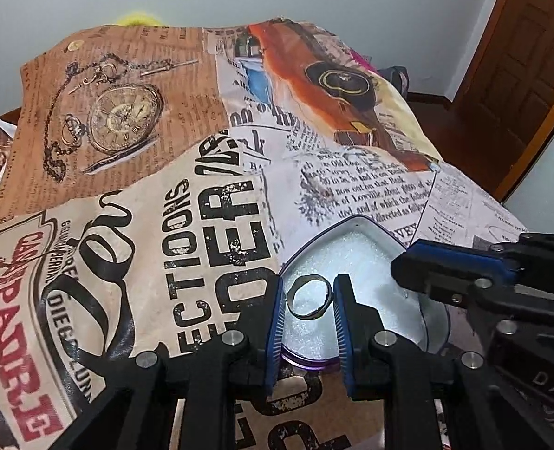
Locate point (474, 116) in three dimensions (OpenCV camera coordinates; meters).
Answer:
(1.346, -0.744, 1.515)

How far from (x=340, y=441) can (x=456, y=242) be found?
0.18m

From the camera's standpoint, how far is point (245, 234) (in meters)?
0.19

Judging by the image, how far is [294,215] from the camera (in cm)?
20.6

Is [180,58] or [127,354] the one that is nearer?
[127,354]

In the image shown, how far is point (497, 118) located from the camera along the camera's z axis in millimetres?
1335

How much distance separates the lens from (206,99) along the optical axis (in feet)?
1.17

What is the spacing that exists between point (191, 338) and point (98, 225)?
0.13 metres

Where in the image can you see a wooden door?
[537, 29]

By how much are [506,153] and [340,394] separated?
1.93 metres

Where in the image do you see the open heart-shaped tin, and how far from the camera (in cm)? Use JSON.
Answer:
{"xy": [431, 331], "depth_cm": 13.2}

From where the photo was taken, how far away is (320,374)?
0.14m

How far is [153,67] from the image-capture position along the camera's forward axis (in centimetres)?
39.5

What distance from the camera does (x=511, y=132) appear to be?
1254mm

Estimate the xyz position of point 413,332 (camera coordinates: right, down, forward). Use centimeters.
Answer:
(7.2, 5.9, 13.4)

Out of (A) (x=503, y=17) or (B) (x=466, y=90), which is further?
(B) (x=466, y=90)

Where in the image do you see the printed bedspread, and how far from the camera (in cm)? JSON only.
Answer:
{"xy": [198, 229], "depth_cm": 18.0}

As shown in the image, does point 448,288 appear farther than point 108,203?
No

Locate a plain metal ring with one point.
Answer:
(309, 296)

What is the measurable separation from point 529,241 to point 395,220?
0.12 meters

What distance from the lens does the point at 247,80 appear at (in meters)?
0.44
